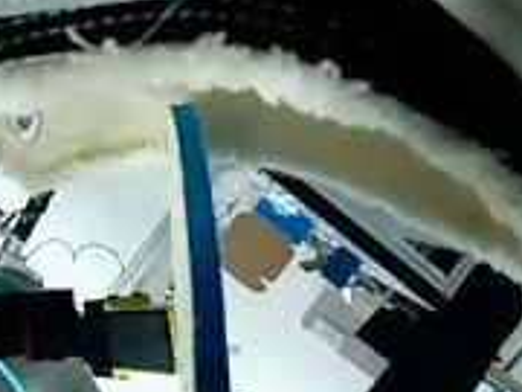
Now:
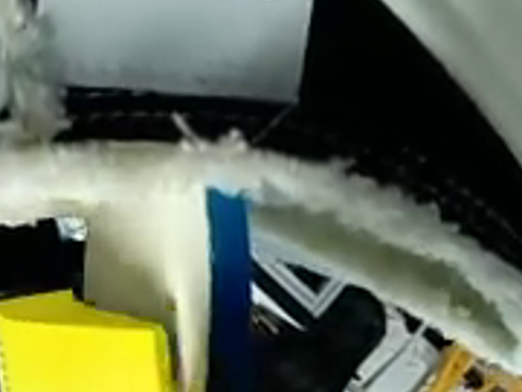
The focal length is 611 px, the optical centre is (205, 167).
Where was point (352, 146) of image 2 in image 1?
[249, 21]
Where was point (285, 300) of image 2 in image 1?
[416, 283]
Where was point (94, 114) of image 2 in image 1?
[17, 38]
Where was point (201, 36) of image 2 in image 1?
out of view
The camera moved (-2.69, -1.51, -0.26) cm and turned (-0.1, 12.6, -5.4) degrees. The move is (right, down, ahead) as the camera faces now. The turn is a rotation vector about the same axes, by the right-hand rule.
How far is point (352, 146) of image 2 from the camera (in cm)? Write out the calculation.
Same point in image 1: (249, 21)
Lens distortion: small
Corrected for the turn = (249, 21) rotated by (0.1, -12.6, 5.4) degrees = (128, 17)
Shift in x = 128 - 352 = -224 px
Pixels from centre = 128 - 205 = -77 px
Depth = (focal length * move right - pixels from centre * move ahead) / shift = (611 * (-2.69) - (-77) * (-0.26)) / (-224) = (-1643.59 - 20.02) / (-224) = -1663.61 / (-224) = 7.4 cm
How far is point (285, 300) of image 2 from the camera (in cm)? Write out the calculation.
Same point in image 1: (416, 283)
Lens distortion: too large to triangulate
Depth by eye ≈ 141.6 cm
